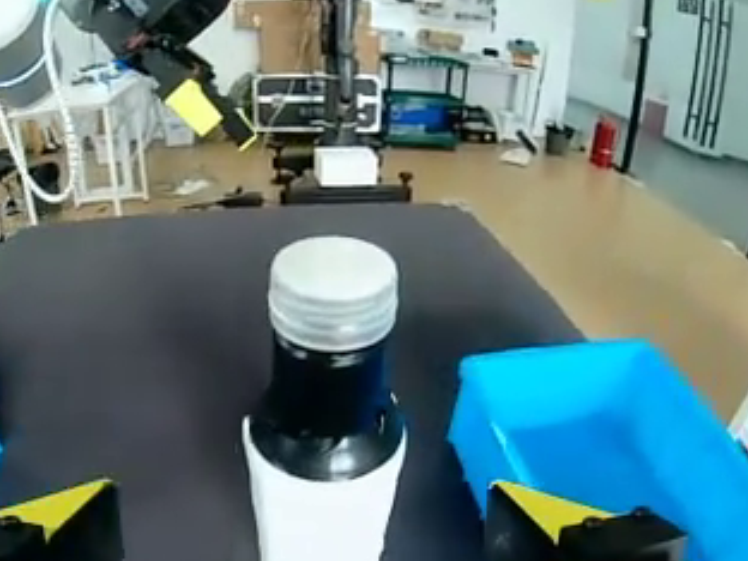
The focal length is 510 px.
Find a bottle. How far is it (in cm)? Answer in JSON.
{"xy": [322, 437], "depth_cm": 17.1}
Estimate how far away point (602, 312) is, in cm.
196.8
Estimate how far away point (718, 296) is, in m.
2.12
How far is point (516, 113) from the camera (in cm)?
440.0
